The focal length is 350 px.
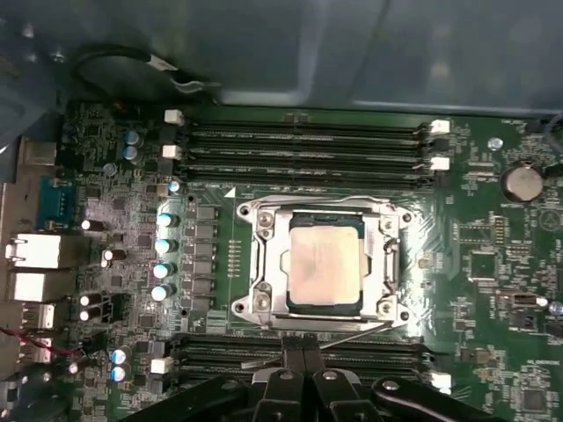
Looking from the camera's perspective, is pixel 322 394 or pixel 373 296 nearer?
pixel 322 394

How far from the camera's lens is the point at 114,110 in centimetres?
20.9

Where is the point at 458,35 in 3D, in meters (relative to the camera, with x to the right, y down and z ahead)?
(0.069, -0.069, 0.133)

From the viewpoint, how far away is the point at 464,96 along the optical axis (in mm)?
188

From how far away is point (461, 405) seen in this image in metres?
0.094

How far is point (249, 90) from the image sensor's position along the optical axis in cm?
19.9

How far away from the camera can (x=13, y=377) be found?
0.177m

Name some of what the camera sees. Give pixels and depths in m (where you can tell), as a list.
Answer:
- cpu cover (265, 265): 0.196 m
- thin wire locking lever (339, 342)

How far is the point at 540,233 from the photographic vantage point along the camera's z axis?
0.202 m

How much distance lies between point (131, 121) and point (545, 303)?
25.6cm

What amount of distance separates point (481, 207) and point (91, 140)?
0.768 feet

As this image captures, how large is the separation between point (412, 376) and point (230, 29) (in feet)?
0.640

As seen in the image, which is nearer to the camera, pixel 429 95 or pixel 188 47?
pixel 188 47

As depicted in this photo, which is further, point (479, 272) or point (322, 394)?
point (479, 272)

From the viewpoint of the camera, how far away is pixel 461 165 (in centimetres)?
20.5

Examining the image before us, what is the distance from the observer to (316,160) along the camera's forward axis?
0.664 feet

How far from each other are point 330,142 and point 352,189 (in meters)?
0.030

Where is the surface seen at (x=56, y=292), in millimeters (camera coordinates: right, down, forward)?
(-118, 41, 184)
